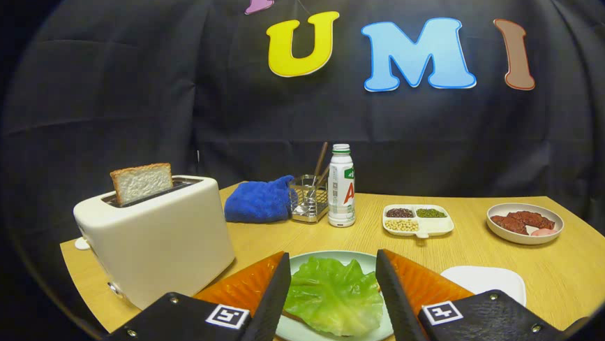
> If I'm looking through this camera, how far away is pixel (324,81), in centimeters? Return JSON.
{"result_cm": 74}
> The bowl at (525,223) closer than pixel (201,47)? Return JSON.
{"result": true}
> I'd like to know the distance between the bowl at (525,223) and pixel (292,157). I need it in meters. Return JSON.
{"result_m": 0.79}
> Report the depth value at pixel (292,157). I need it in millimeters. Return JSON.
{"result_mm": 859}
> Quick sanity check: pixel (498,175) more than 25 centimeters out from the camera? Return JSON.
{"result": true}
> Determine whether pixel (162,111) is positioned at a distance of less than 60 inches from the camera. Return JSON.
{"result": true}
